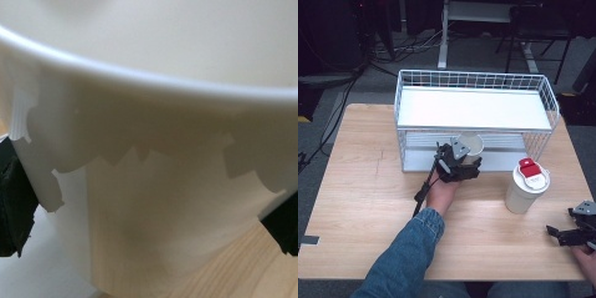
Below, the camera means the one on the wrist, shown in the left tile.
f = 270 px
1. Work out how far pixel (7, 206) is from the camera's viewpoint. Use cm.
About 7.1 centimeters
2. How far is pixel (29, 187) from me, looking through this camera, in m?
About 0.083 meters
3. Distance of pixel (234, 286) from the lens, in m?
About 0.162 meters
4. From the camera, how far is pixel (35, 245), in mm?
About 154 millimeters
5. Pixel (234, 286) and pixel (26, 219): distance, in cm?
About 13.2 centimeters
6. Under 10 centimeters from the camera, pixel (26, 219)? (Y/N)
Y
